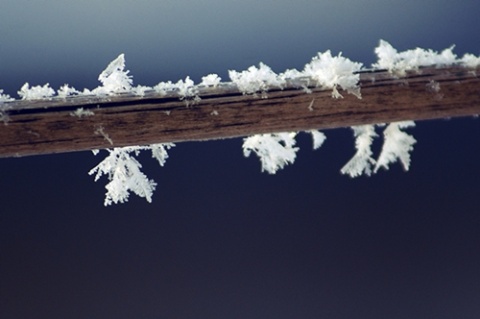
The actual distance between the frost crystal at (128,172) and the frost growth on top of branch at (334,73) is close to 4.6 centimeters.
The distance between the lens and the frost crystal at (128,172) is 14.9 centimeters.
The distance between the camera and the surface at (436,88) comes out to 13.3 centimeters.
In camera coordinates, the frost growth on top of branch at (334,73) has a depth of 13.1 centimeters.
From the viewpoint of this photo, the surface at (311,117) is 13.3 centimeters away.
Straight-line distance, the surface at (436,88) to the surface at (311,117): 2.3 centimeters.
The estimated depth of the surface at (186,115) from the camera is 13.1 centimeters.
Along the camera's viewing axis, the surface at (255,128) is 13.3 centimeters out.
